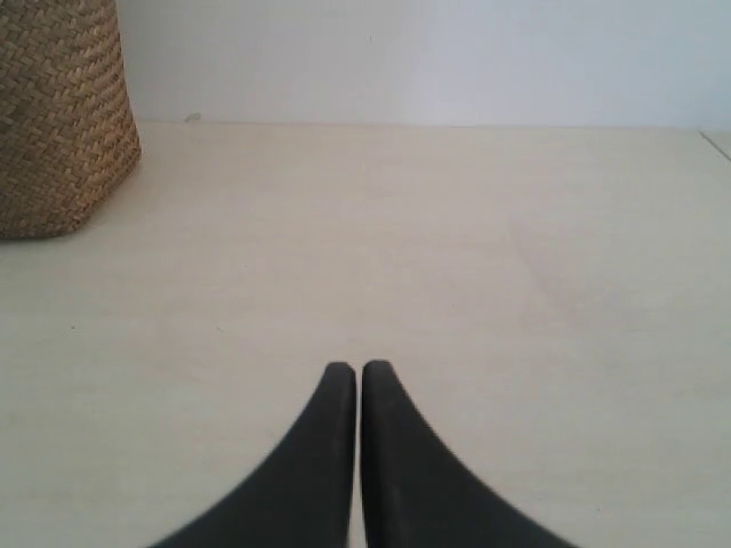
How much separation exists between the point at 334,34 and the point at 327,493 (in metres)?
0.63

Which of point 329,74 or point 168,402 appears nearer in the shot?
point 168,402

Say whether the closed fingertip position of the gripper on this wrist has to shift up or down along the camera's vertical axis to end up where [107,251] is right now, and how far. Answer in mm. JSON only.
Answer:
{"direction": "up", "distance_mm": 31}

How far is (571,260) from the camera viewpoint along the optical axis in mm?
467

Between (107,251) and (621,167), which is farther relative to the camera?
(621,167)

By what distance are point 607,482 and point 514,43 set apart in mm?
500

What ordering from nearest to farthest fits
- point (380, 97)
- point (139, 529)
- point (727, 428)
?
point (139, 529), point (727, 428), point (380, 97)

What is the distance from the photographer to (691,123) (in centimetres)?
70.6

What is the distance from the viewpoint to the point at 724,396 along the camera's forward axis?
35.1 centimetres

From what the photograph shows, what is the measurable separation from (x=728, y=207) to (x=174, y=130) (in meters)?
0.60

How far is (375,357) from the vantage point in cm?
37.3

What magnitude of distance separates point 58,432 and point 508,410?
0.854 ft

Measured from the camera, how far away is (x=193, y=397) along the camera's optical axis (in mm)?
343

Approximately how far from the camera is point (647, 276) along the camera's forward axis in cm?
45.0

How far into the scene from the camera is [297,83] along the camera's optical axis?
67.3cm

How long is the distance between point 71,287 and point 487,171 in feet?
1.33

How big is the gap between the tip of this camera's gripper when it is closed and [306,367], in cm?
25.1

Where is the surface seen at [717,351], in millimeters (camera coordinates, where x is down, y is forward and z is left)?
(68, 384, -240)

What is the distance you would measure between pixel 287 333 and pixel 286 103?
0.38 m

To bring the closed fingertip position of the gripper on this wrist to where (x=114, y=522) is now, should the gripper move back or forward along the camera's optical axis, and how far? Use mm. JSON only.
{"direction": "forward", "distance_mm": 159}

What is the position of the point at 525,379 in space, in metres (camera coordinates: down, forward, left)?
(0.082, 0.359, -0.103)

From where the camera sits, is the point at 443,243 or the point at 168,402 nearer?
the point at 168,402

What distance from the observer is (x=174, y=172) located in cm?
58.2

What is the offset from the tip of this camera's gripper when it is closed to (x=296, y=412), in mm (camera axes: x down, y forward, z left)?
(65, 215, 39)

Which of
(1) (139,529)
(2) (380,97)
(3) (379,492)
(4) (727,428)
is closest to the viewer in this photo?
(3) (379,492)

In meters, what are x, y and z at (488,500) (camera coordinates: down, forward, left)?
(0.031, 0.070, -0.015)

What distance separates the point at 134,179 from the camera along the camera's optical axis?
1.867 feet
